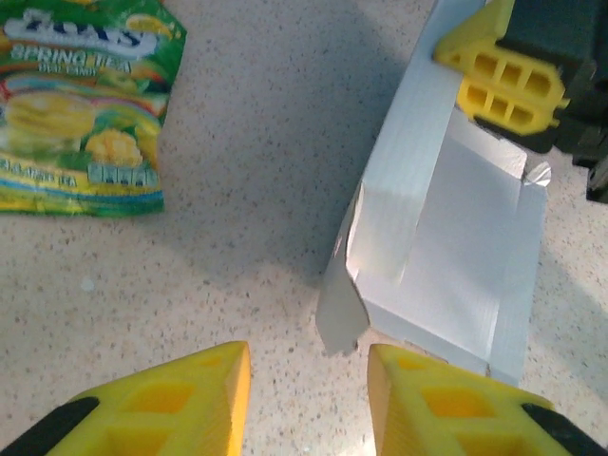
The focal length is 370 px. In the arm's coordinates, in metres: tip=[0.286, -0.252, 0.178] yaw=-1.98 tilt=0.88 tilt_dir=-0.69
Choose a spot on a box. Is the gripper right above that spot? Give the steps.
Box: at (456, 256)
Where the gripper would land: (229, 365)
Error right in the picture ≈ 0.187 m
Error up in the picture ≈ 0.091 m
Picture right, in the arm's axes = (cos(yaw), sin(yaw)) = (cos(-1.98), sin(-1.98)) = (-0.398, -0.917)
Picture up, in the arm's axes = (-sin(yaw), cos(yaw)) = (0.917, -0.398)
Move = error right × picture right + error up × picture up = 0.187 × (-0.398, -0.917) + 0.091 × (0.917, -0.398) = (0.009, -0.208) m
Goal = tip + move = (0.286, -0.252) + (0.009, -0.208) = (0.295, -0.460) m
Length of the move = √(0.009² + (-0.208)²) = 0.208 m
Lined up (within 0.02 m)? 0.208 ≥ 0.02, so no
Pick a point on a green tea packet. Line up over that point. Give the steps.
Green tea packet: at (80, 114)
Where the gripper would land: (229, 365)
Error right in the picture ≈ -0.107 m
Error up in the picture ≈ 0.142 m
Picture right, in the arm's axes = (cos(yaw), sin(yaw)) = (cos(-1.98), sin(-1.98)) = (-0.398, -0.917)
Picture up, in the arm's axes = (-sin(yaw), cos(yaw)) = (0.917, -0.398)
Move = error right × picture right + error up × picture up = -0.107 × (-0.398, -0.917) + 0.142 × (0.917, -0.398) = (0.173, 0.042) m
Goal = tip + move = (0.286, -0.252) + (0.173, 0.042) = (0.459, -0.210) m
Length of the move = √(0.173² + 0.042²) = 0.178 m
Lined up before moving (within 0.02 m)? 0.178 ≥ 0.02, so no
